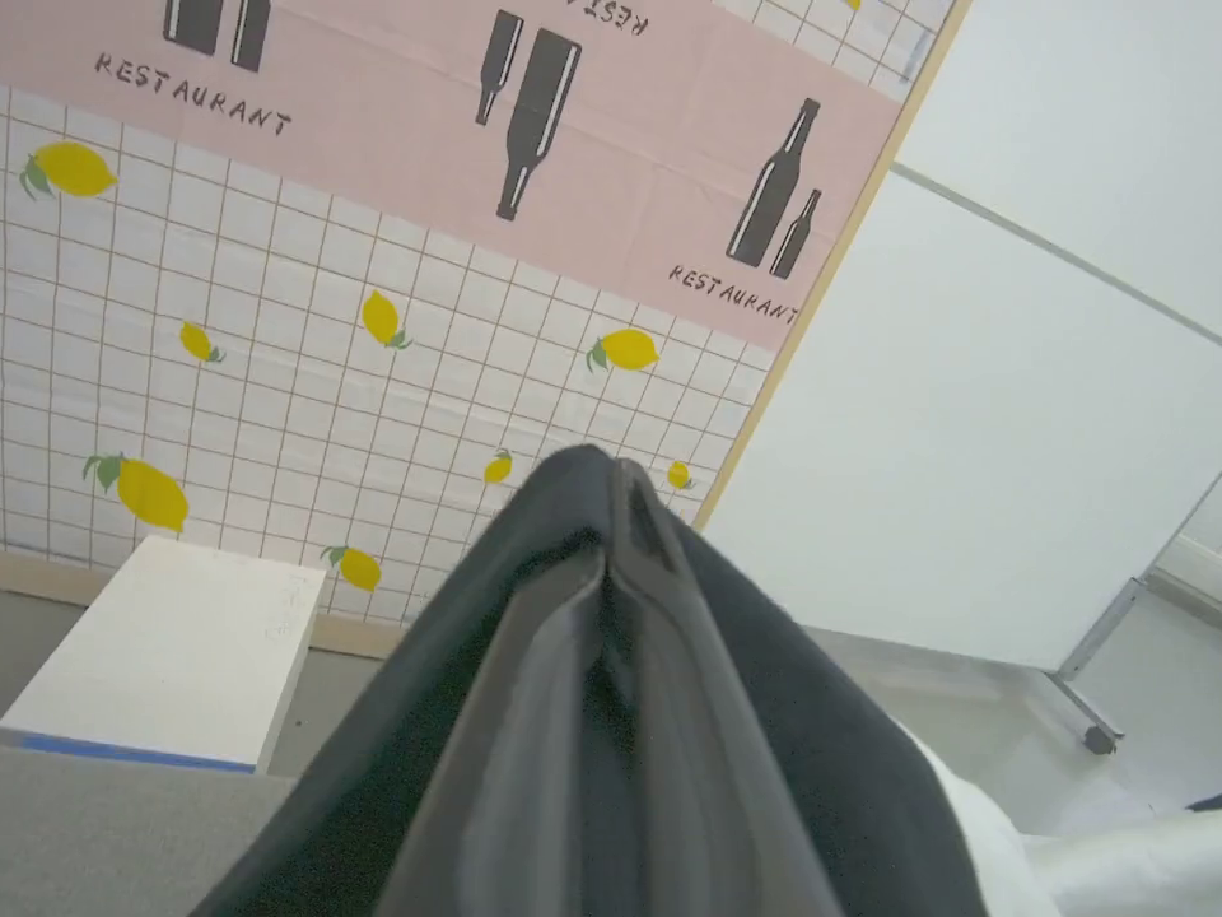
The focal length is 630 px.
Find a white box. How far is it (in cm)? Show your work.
Location: (176, 650)
Edges: (65, 635), (296, 685)
Apparent size = sqrt((296 - 65)^2 + (685 - 635)^2) = 236 px
Actual size ≈ 22.3 cm
Depth = focal length * actual size / apparent size = 630 * 22.3 / 236 = 59.5 cm
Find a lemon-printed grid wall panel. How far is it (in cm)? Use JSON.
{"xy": [278, 381], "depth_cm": 68.9}
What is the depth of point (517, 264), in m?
0.67
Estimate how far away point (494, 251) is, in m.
0.66
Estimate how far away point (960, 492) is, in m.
1.11
